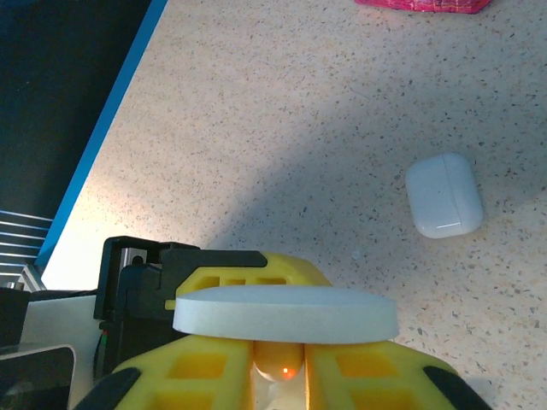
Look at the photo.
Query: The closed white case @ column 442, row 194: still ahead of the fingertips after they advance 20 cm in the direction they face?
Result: No.
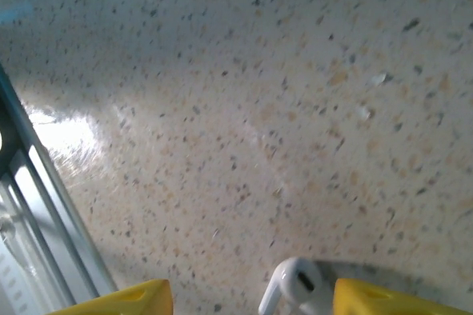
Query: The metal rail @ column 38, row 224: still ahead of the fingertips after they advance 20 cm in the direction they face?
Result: No.
